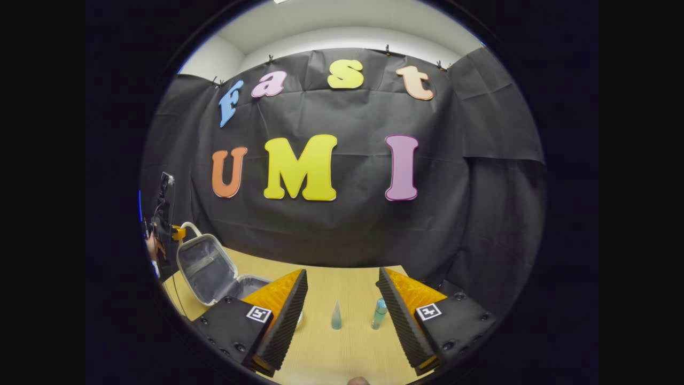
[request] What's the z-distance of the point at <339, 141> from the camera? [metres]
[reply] 0.730 m
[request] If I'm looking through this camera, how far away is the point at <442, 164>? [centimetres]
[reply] 71.8 cm
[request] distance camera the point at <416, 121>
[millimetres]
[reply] 674 mm
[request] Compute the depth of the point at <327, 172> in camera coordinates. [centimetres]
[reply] 76.1 cm
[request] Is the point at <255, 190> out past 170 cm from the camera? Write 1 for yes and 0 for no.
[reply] 0
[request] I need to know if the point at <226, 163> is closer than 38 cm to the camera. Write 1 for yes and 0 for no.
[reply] 0
